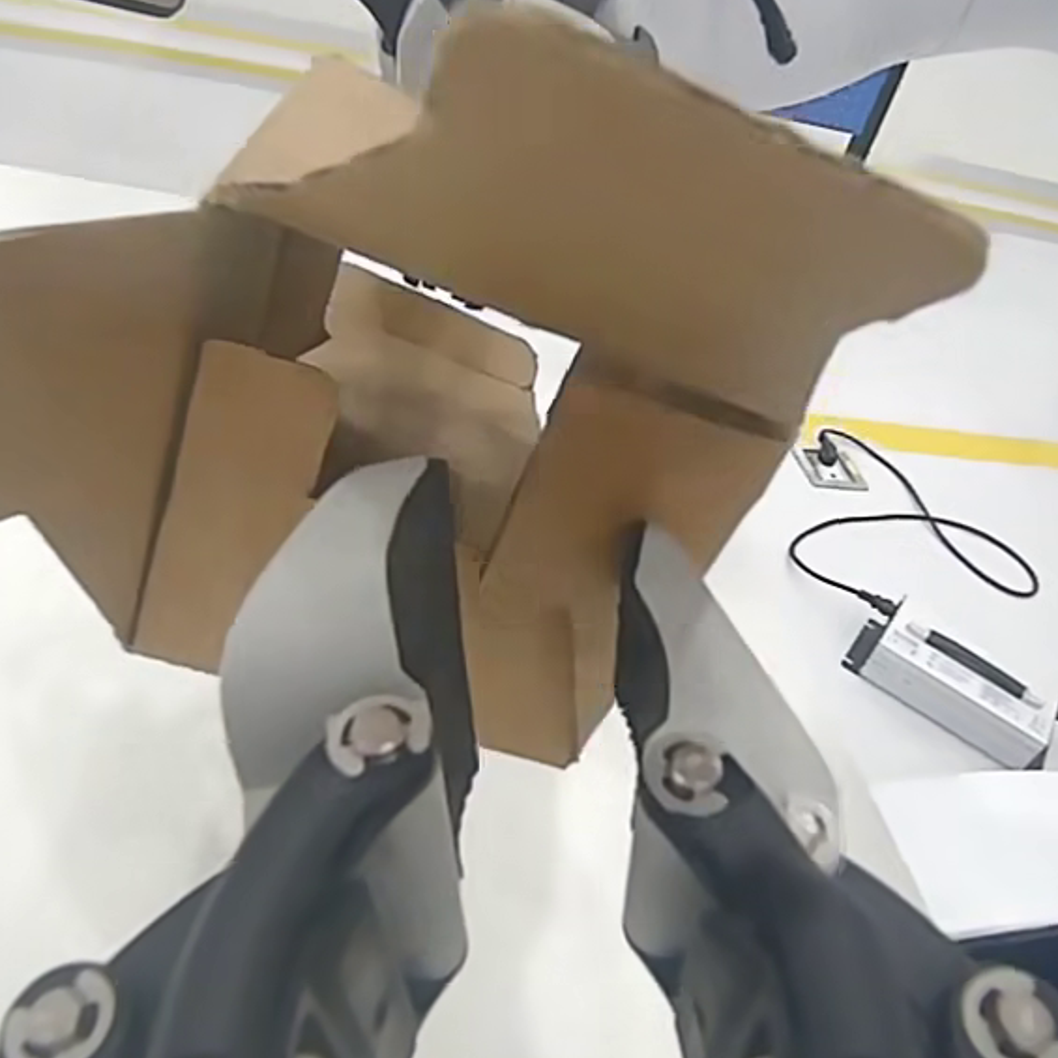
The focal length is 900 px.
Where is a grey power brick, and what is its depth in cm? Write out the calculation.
Location: (946, 669)
Edges: (863, 629), (1046, 749)
Apparent size = √((1046 − 863)² + (749 − 629)²) = 219 px
Physical size ≈ 27.5 cm
Distance = focal length × physical size ÷ apparent size = 900 × 27.5 ÷ 219 = 113.0 cm
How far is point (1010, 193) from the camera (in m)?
3.32
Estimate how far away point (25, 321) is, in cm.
9.9
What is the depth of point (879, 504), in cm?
160.2
